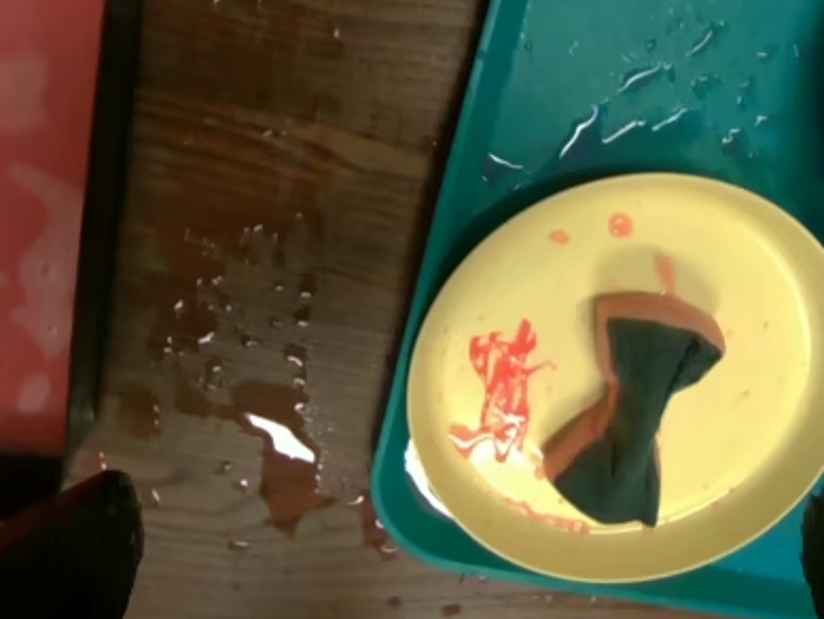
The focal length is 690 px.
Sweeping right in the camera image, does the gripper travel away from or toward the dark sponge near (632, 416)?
Toward.
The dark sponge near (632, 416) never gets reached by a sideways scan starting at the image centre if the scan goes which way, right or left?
Left.
